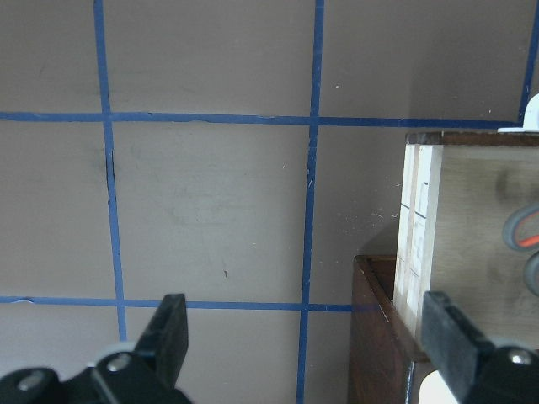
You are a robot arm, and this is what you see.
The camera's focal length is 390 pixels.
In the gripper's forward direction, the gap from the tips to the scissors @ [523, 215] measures 19.1 cm.
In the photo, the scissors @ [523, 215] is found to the right of the gripper.
